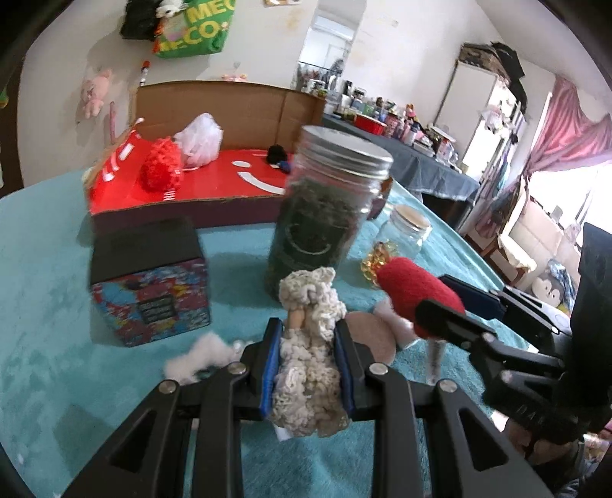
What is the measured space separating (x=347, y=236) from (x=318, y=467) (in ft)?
0.475

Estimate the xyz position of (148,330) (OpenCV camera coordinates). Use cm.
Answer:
(-9.9, 4.1, 12.0)

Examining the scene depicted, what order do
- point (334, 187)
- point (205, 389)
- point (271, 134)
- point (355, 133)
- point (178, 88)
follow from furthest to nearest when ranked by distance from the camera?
point (355, 133)
point (271, 134)
point (178, 88)
point (334, 187)
point (205, 389)

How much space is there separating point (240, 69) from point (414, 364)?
1370 millimetres

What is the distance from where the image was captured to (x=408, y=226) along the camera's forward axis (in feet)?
0.606

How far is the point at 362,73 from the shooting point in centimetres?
109.3

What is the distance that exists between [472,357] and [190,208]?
0.240 m

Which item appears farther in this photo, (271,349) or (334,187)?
(334,187)

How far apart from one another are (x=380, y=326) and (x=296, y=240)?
10.0 cm

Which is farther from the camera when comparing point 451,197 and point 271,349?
point 451,197

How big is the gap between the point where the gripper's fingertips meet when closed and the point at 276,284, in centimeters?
5.5

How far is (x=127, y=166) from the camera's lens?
0.229 metres

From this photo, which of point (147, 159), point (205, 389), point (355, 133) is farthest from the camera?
point (355, 133)

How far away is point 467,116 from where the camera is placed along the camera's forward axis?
124.1cm

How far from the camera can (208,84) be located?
0.288 metres

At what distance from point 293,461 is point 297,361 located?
71 mm

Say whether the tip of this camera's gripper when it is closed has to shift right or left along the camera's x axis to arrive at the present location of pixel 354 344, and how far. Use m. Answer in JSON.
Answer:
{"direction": "right", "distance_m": 0.020}

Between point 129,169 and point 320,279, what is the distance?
0.984 feet

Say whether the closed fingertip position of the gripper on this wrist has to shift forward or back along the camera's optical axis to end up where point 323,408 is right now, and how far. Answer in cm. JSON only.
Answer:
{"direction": "back", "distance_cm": 4.8}

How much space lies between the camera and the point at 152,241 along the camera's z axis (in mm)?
107

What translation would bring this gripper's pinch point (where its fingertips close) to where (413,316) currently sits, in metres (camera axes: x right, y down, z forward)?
(0.067, -0.003, 0.002)

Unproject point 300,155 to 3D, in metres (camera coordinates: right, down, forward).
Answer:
(-0.003, -0.062, 0.121)

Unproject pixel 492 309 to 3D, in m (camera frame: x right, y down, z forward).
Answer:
(0.132, 0.031, 0.125)

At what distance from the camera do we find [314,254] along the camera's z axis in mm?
148

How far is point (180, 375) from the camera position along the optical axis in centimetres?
11.1

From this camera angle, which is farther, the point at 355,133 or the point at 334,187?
the point at 355,133

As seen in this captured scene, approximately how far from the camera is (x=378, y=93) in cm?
123.2
